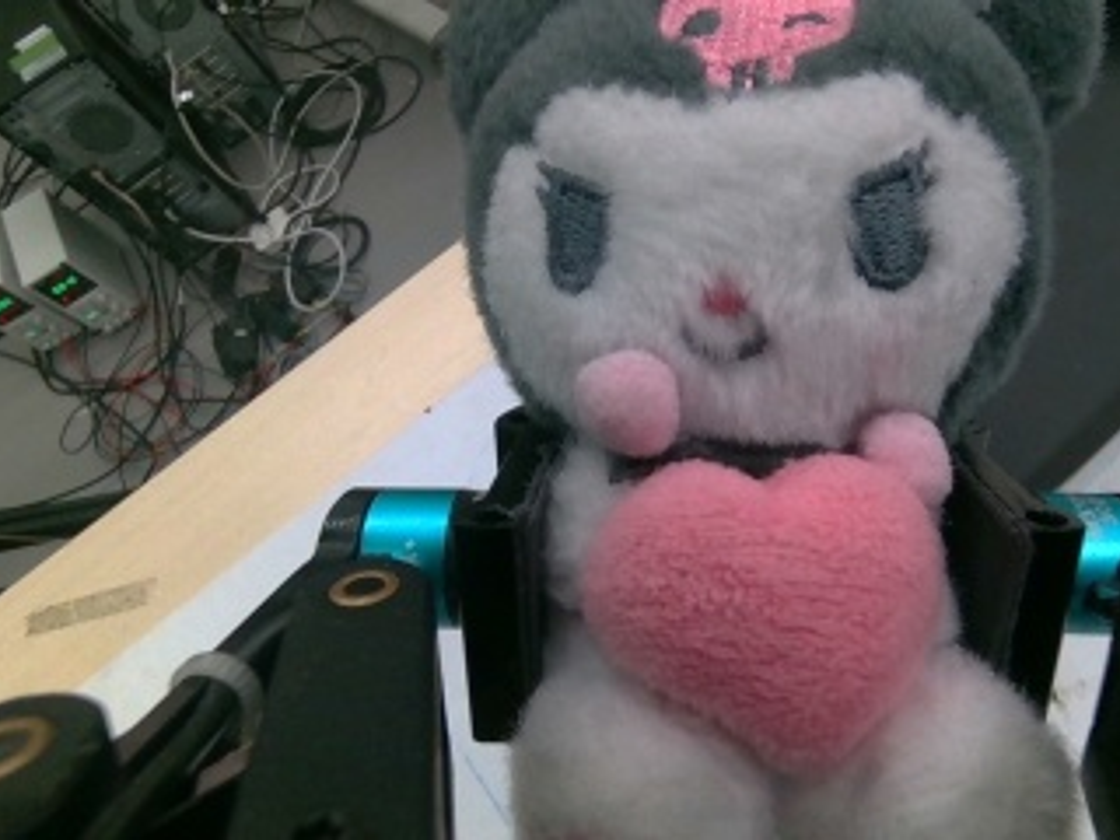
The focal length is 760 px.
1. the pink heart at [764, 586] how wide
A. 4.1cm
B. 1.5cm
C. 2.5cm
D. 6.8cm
C
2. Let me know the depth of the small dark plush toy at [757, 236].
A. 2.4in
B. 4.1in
A
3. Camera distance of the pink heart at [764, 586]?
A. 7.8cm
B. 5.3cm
B
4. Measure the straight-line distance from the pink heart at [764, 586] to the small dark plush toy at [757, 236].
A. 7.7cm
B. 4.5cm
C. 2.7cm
C
